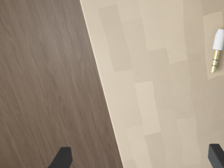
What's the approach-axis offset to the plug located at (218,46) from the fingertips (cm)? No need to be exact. 12
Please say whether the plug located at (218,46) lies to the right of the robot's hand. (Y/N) Y
